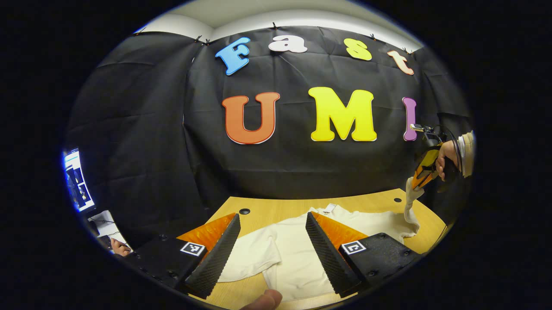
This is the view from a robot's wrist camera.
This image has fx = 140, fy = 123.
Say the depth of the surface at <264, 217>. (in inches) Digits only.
21.7

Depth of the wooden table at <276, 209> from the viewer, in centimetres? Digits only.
61.6

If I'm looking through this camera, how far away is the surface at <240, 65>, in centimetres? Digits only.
60.0

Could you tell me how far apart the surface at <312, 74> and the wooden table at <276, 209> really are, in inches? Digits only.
30.7

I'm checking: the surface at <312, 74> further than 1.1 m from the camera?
no

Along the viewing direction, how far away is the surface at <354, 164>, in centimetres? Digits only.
61.0

